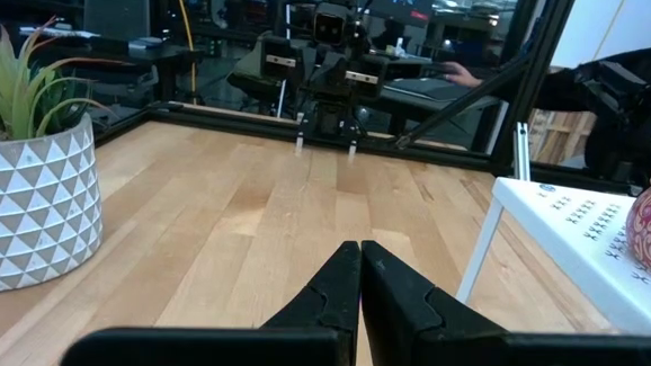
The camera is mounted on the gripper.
> Report the depth value at the surface at (x=187, y=199). Reply in plain English.
Somewhere near 0.472 m.
> Report the depth value at the surface at (x=290, y=45). Reply in plain English.
Somewhere near 0.558 m.
> Report the depth value at the surface at (x=515, y=210). Reply in plain English.
Somewhere near 0.222 m.
> Report the depth value at the surface at (x=252, y=167). Reply in plain English.
Somewhere near 0.607 m.
> Report the depth value at the surface at (x=545, y=52). Reply in plain English.
Somewhere near 0.670 m.
> Report the depth value at the surface at (x=69, y=255). Reply in plain English.
Somewhere near 0.313 m.
> In this image, is the surface at (x=301, y=225) over 1.1 m away from the camera? True or false?
False
> Please compute the straight-line distance between the surface at (x=301, y=225) and the surface at (x=187, y=199). Reply in plain English.
Around 0.153 m.
